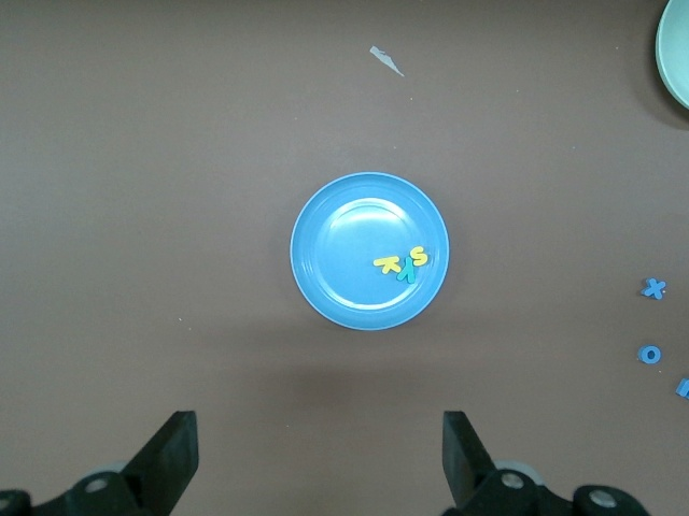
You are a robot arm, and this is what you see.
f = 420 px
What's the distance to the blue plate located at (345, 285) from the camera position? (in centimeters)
54.1
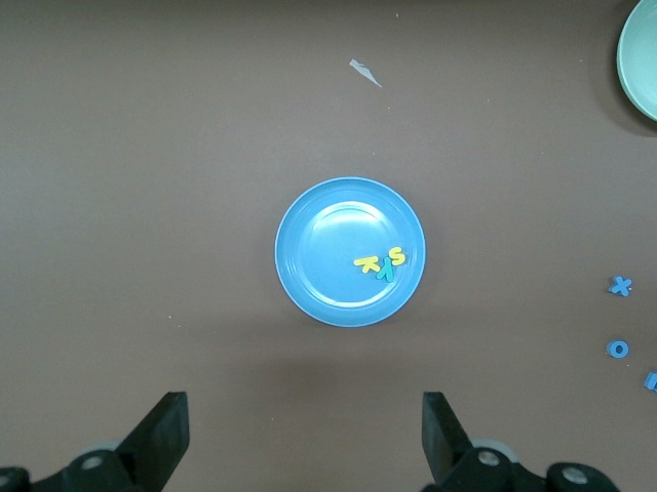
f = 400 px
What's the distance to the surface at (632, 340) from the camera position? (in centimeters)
55.3
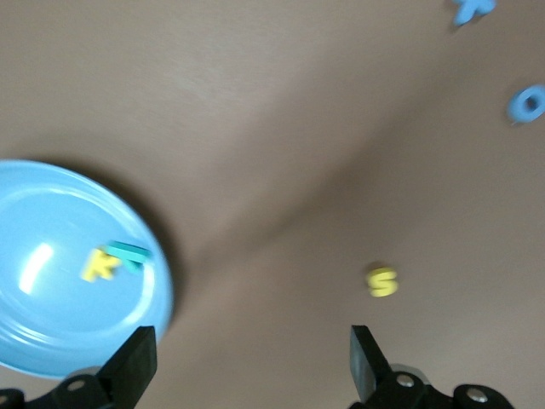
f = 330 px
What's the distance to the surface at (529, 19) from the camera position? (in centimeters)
23.4
